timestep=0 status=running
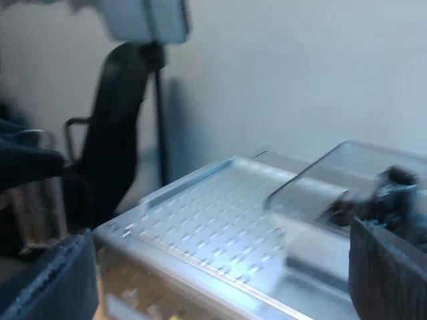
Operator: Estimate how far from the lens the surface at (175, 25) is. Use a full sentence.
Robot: The distance between the camera and the surface at (175, 25) comes out to 97.7 cm.
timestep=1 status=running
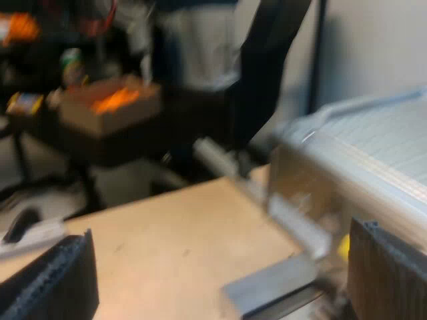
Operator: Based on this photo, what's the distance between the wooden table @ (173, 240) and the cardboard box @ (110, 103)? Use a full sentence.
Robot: The distance separating the wooden table @ (173, 240) and the cardboard box @ (110, 103) is roughly 73.0 cm.
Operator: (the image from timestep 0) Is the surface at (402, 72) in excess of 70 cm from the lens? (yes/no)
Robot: yes
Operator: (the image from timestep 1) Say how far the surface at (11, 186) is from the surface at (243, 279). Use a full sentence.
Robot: The distance from the surface at (11, 186) to the surface at (243, 279) is 173.6 cm.
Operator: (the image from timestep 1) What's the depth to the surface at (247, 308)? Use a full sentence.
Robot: As far as I can tell, the surface at (247, 308) is 50.5 cm from the camera.
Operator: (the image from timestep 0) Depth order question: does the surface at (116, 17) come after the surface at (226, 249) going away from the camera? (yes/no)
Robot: yes
